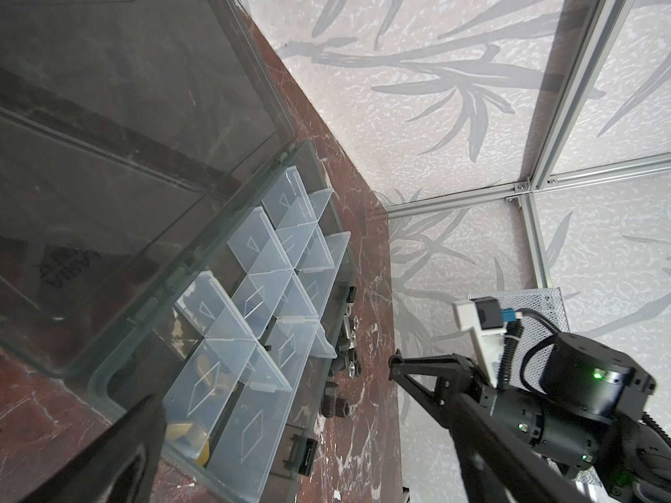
(1) what depth is the surface at 213,97 at
Report lengths in centimetres. Tell me briefly.
Solution: 25.9 centimetres from the camera.
(2) Given 30 centimetres, is the surface at 94,218 nearer the camera than that?
Solution: Yes.
(3) For my depth test, please say which of the surface at 188,382 and the surface at 644,482 is the farther object. Answer in a sentence.
Solution: The farther one is the surface at 644,482.
(4) What distance separates the surface at 94,218 from the surface at 243,283 (centimetres)? Tell me briefly.
Solution: 12.8 centimetres or so.
(5) How far does the camera sit from the surface at 243,283 (centimetres)? Tell me briefly.
Solution: Depth: 26.2 centimetres.
(6) What's the range from the camera to the surface at 311,325 (centimetres)? Tell me briefly.
Solution: 28.2 centimetres, roughly.
